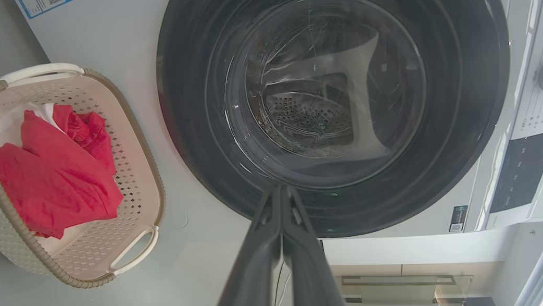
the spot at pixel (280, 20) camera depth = 0.336 meters
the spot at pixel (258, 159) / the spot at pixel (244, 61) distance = 0.156 meters
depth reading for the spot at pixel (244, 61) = 0.367 meters
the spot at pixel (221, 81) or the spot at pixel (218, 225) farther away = the spot at pixel (218, 225)
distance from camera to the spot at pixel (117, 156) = 0.428 meters
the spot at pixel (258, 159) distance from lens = 0.430 meters
